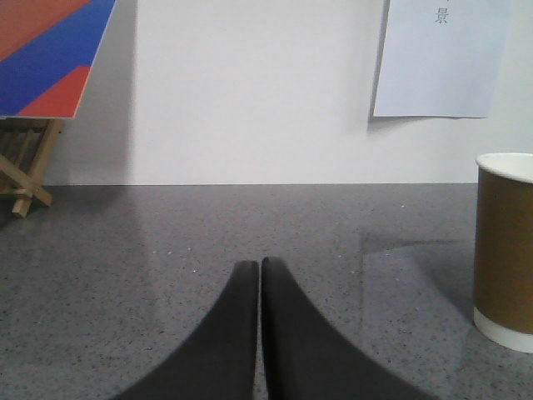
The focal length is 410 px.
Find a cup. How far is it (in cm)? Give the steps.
Pixel: (505, 249)
Opposite edges: (503, 152), (503, 346)
Span in the image = 346 - 152 = 194 px
Actual span ~ 14.7 cm
Depth = focal length * actual span / span in the image = 410 * 14.7 / 194 = 31.1 cm
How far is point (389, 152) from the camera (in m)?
0.693
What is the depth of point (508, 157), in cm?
33.0
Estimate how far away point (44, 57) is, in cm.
45.0
